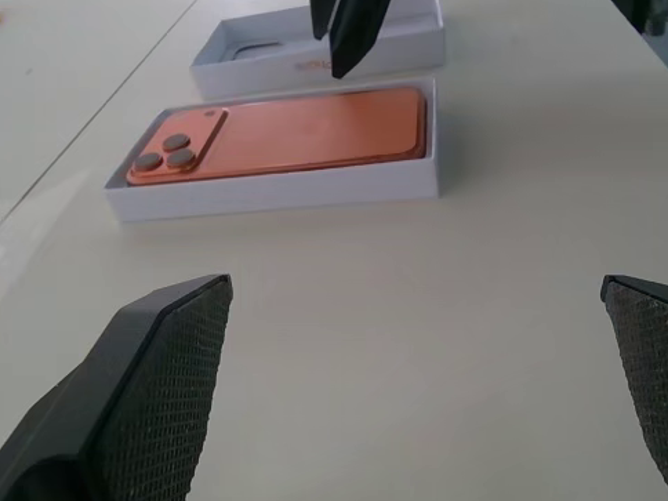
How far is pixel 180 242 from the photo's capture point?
28.3 centimetres

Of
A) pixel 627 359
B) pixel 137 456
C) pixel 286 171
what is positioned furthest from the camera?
pixel 286 171

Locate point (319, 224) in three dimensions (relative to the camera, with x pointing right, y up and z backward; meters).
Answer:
(-0.007, 0.013, -0.270)

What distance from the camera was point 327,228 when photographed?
26.6 cm

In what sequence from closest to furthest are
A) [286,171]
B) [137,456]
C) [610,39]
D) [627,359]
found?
[137,456] < [627,359] < [286,171] < [610,39]

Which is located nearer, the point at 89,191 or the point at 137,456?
the point at 137,456

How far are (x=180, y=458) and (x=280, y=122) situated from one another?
247mm

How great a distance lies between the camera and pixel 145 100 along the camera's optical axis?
0.434m

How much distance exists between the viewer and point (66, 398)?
0.064 metres

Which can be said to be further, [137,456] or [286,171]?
[286,171]

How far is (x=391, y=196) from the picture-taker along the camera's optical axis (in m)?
0.268

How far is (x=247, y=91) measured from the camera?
1.300 ft

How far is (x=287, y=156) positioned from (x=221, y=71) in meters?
0.151

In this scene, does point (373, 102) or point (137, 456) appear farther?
point (373, 102)

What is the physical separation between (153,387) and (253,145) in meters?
0.231

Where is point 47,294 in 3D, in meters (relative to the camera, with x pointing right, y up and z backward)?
(-0.140, -0.022, -0.274)

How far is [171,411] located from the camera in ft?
0.248

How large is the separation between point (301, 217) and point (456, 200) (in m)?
0.077

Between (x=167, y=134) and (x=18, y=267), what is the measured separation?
0.107 metres

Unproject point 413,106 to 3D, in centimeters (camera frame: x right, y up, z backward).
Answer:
(4.2, 7.6, -28.5)

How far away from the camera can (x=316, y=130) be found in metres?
0.287

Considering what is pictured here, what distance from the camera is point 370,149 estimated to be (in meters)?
0.262

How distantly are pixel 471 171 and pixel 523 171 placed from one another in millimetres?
26
